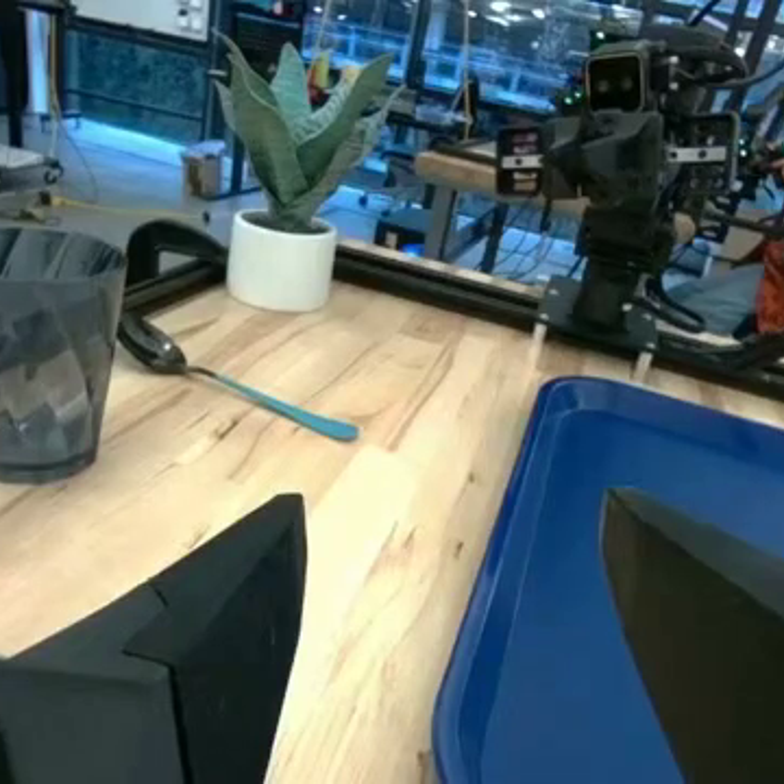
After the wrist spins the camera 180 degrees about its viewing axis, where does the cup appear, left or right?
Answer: right
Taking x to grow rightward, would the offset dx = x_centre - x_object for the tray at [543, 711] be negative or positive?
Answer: negative
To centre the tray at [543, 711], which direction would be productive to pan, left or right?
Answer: right
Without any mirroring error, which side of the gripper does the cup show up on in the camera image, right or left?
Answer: left
